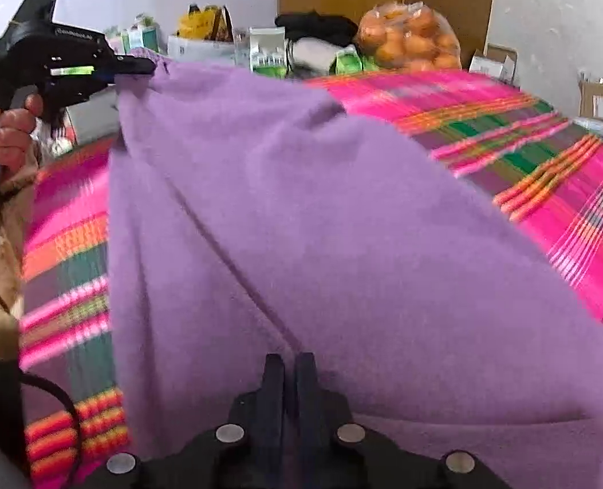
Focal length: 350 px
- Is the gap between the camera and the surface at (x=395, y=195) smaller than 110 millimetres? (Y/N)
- N.
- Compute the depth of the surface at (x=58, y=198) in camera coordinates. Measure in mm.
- 252 millimetres.
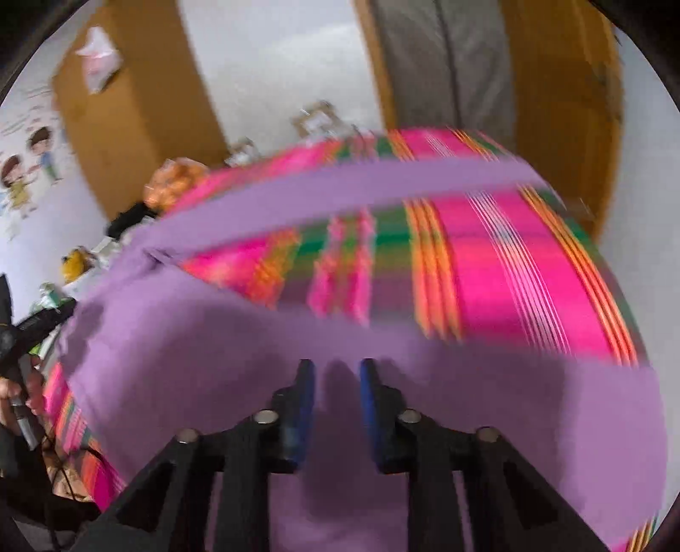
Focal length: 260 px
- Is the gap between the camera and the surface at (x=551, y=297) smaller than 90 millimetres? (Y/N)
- N.
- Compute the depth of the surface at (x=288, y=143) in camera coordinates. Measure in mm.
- 1306 millimetres.
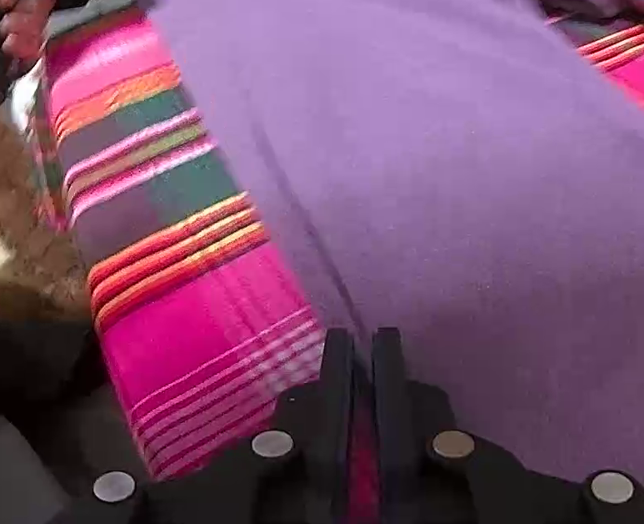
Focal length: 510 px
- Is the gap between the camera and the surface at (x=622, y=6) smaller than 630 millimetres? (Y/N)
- Y.
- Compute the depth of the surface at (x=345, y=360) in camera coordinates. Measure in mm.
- 111 millimetres.
